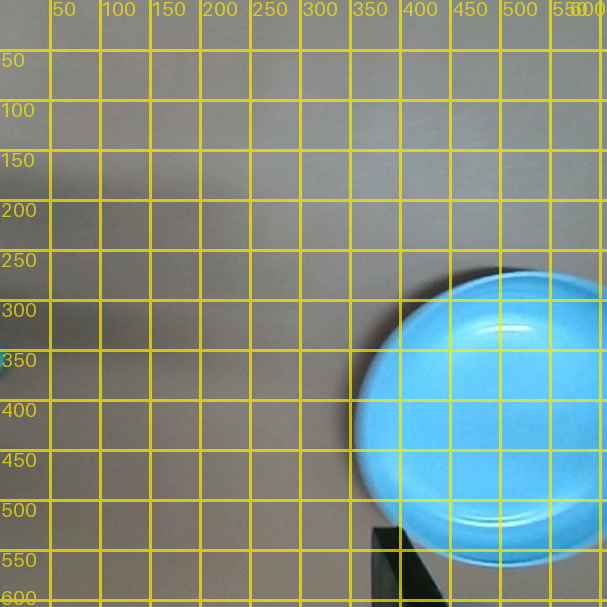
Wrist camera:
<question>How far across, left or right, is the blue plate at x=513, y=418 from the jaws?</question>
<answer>20.2 centimeters right</answer>
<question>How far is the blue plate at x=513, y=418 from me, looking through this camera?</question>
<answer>41.8 centimeters</answer>
